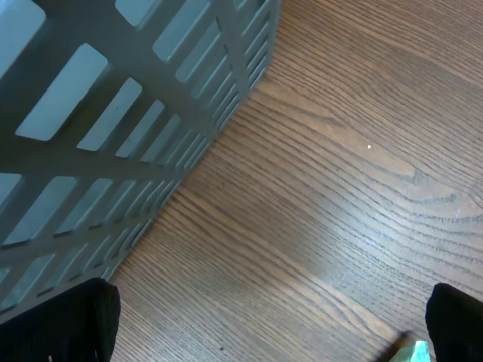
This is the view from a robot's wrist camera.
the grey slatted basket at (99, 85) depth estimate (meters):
0.102
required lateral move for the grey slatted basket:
left
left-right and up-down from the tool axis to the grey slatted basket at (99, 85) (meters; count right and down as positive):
-0.052, -0.054
